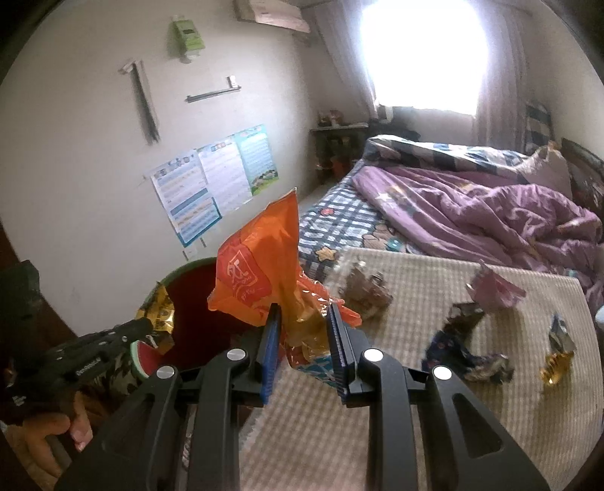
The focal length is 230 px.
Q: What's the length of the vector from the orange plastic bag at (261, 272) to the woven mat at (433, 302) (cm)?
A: 27.7
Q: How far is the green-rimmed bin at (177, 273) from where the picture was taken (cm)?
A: 35.9
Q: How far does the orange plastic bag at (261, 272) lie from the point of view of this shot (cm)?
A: 11.9
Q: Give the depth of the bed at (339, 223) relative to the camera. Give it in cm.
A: 112.5
